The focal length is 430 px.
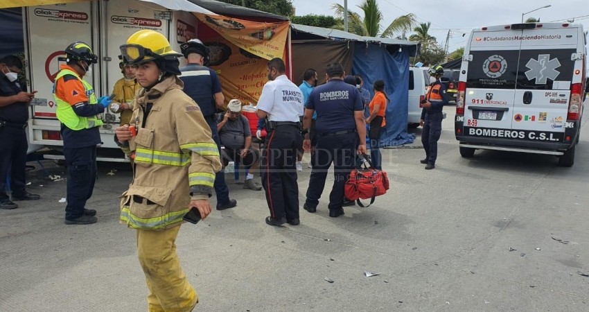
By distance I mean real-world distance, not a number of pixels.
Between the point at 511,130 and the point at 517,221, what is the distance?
10.4 feet

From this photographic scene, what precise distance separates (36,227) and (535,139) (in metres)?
7.80

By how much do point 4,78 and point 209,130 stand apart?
13.9 ft

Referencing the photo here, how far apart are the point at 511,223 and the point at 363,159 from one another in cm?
191

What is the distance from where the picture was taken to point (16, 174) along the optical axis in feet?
18.5

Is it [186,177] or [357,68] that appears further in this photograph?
[357,68]

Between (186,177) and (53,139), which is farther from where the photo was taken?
(53,139)

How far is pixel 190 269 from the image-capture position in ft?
12.3

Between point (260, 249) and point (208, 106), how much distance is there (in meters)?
1.86

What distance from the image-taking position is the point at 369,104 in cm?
820

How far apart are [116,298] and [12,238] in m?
1.94

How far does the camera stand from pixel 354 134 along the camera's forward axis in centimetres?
512

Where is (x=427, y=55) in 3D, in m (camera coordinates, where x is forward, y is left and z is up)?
(35.69, -11.04, 8.38)

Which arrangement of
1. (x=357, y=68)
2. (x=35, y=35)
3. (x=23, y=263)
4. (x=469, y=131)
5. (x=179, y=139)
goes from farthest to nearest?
(x=357, y=68) > (x=469, y=131) > (x=35, y=35) > (x=23, y=263) > (x=179, y=139)

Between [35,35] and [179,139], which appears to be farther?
[35,35]

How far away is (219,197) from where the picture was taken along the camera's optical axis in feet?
17.8

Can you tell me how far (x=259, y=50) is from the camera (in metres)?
7.41

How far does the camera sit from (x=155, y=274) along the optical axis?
2455 millimetres

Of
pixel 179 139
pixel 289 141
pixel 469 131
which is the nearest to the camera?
pixel 179 139

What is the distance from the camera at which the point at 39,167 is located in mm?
7484

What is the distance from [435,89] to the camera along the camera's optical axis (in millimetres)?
7988

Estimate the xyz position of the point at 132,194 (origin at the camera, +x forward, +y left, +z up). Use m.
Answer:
(2.45, 0.93, -0.22)

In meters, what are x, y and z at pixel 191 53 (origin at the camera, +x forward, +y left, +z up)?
(5.02, 1.20, 1.20)
